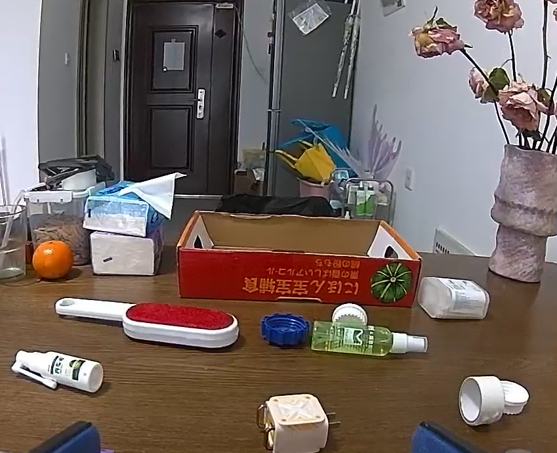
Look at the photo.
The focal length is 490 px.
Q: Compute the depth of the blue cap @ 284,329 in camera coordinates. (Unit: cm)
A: Approximately 52.9cm
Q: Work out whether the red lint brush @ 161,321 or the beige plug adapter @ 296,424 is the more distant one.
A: The red lint brush
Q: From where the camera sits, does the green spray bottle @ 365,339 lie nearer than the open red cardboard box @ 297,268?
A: Yes
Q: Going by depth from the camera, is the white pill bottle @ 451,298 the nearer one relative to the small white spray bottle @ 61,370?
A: No
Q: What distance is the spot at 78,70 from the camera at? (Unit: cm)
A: Approximately 340.0cm
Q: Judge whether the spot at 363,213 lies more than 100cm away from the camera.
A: Yes
